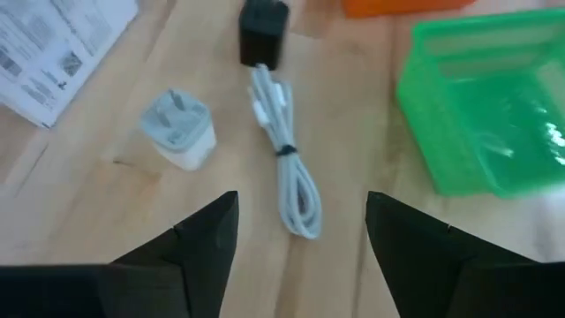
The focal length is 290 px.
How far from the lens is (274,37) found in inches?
7.54

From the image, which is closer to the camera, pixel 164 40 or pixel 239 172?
pixel 239 172

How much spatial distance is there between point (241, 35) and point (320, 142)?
93 millimetres

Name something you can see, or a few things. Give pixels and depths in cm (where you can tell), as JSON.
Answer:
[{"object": "green bin", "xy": [485, 105], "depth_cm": 22.5}, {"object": "bundled white cable", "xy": [287, 163]}]

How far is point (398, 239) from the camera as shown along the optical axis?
0.270 ft

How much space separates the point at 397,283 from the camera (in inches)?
3.29

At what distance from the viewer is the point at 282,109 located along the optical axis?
7.43 inches

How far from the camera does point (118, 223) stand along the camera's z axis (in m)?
0.172

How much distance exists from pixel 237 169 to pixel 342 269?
92 mm

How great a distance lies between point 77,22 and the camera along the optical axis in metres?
0.182

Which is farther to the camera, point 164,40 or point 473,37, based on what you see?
point 164,40

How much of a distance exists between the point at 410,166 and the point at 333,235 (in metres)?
0.076

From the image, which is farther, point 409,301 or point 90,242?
point 90,242

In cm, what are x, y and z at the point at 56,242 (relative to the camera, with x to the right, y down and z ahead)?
(-13.1, 4.9, 16.5)

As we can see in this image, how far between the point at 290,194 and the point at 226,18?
162mm

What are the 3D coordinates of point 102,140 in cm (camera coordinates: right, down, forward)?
(-11.9, -1.1, 19.0)

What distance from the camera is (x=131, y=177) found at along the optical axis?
0.183 meters

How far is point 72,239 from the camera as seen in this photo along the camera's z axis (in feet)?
0.545
